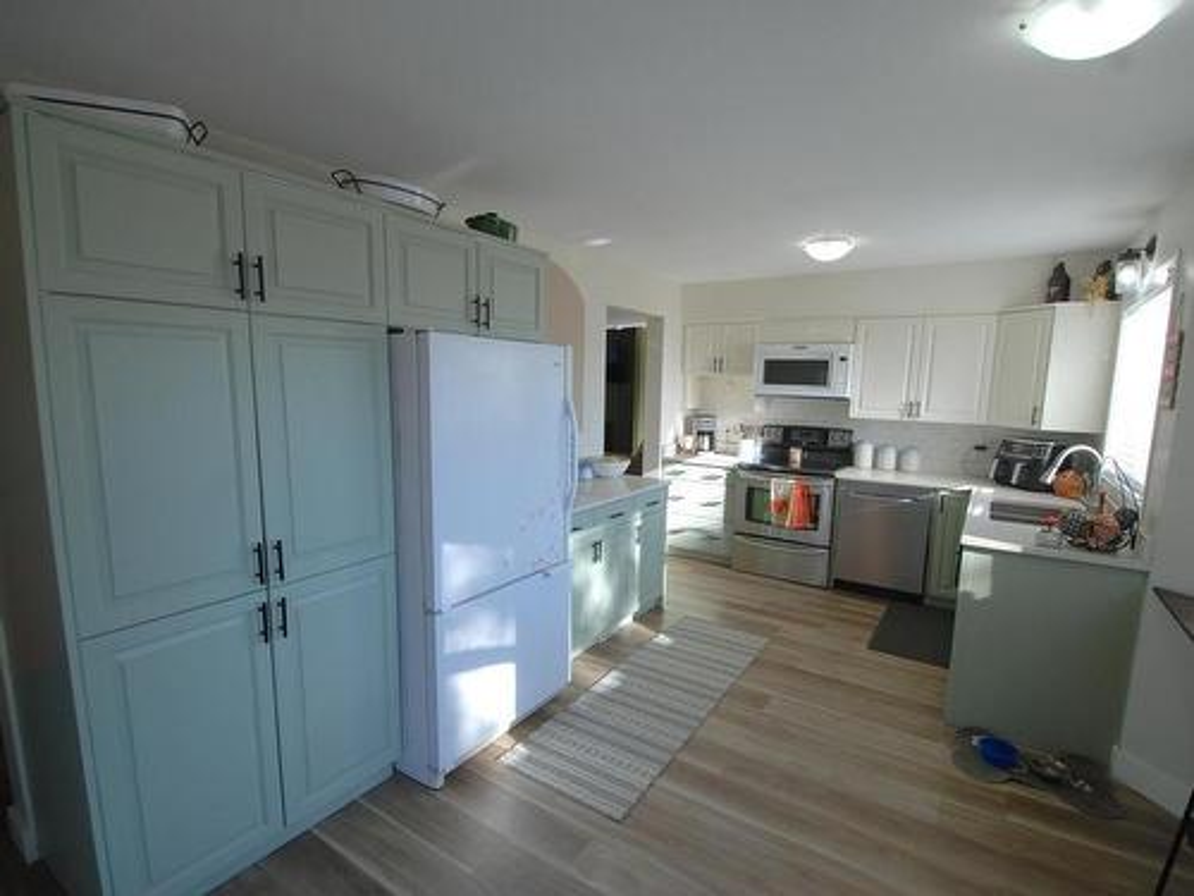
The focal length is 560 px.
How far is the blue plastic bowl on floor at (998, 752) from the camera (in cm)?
234.6
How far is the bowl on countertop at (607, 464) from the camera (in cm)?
382.6
